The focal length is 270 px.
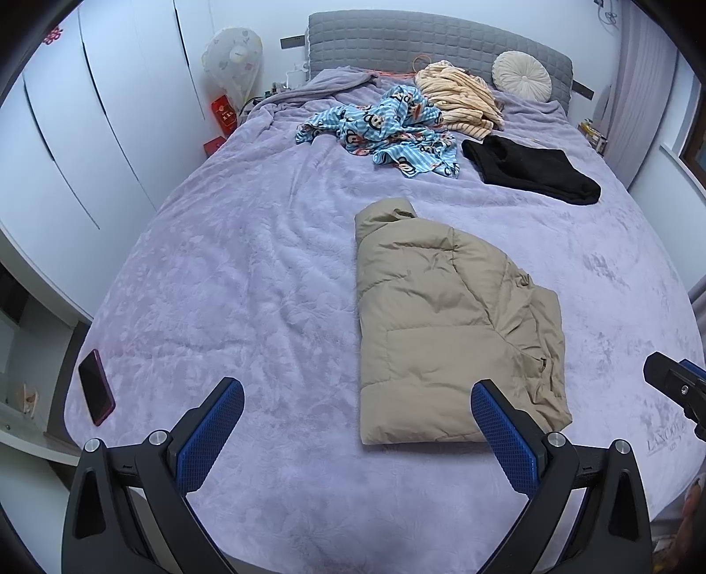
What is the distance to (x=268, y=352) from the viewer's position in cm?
40.3

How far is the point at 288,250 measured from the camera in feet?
1.669

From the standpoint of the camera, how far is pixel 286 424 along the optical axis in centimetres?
33.7

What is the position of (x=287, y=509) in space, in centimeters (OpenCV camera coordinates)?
(-8.4, 26.3, 26.3)

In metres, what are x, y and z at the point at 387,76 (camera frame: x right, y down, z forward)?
(0.171, -1.148, 1.040)

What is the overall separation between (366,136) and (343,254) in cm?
42.4

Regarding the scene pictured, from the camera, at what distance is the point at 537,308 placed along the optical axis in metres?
0.349

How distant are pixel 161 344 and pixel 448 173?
2.505 feet

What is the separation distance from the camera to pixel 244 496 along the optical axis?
0.271m

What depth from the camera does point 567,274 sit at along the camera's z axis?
0.469 m

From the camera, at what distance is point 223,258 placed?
0.505 meters

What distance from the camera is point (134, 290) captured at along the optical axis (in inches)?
18.18

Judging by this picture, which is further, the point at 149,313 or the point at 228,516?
the point at 149,313

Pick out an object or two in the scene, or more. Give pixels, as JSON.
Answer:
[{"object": "grey quilted headboard", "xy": [397, 39]}]

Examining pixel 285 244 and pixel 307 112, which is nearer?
pixel 285 244

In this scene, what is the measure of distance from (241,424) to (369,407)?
0.623 feet

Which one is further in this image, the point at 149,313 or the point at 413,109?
the point at 413,109

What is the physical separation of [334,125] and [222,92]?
1.566 metres
